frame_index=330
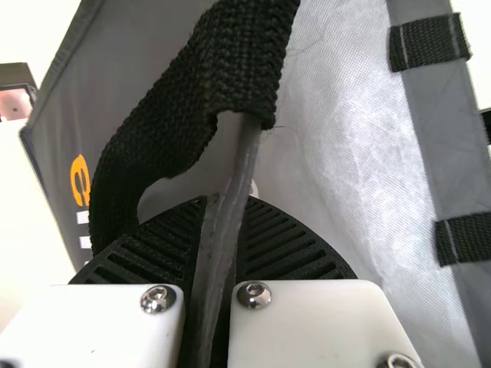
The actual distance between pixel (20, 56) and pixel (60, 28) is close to 6 cm.
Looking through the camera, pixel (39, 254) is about 36 cm away.
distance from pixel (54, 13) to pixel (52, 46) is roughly 4 cm
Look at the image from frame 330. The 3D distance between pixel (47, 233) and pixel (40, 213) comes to 3 cm.
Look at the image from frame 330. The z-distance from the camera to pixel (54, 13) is 38 cm.
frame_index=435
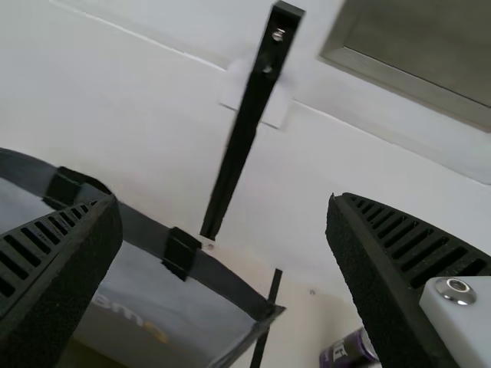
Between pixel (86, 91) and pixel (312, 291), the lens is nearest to pixel (86, 91).
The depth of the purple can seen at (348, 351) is 51 cm.
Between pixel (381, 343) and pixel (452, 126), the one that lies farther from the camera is pixel (452, 126).
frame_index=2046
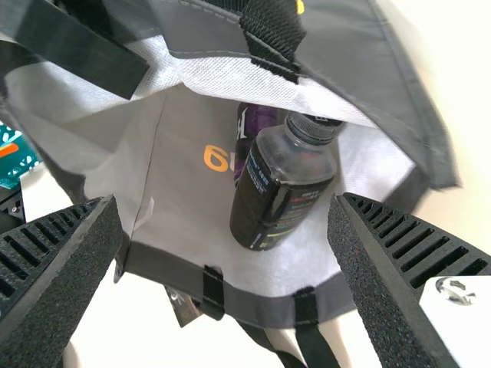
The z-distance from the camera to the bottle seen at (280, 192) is 24 cm.
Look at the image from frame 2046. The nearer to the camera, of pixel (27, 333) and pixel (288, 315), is pixel (27, 333).
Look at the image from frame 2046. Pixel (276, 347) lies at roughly 29 cm from the camera.
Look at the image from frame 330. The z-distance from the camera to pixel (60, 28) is 39 cm.
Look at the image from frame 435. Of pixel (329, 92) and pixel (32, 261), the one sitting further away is pixel (329, 92).
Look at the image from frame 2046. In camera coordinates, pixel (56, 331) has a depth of 7 cm.
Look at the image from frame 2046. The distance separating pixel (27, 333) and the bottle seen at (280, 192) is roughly 20 cm.
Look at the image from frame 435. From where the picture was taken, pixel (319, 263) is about 65 cm away.
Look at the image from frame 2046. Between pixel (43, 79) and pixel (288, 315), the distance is 27 cm.
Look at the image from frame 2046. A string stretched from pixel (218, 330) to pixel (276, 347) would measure 7 cm.
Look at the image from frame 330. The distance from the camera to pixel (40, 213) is 37 cm.
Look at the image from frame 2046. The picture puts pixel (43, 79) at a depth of 18 cm.
